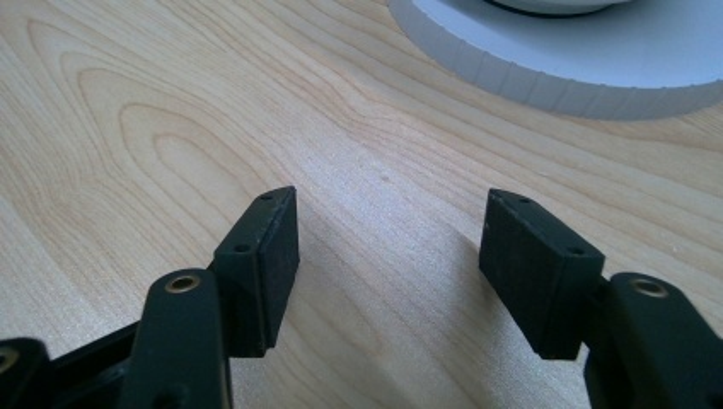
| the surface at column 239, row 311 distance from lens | 6.8 centimeters. |
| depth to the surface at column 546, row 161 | 12.5 centimeters. |
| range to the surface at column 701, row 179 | 12.2 centimeters. |
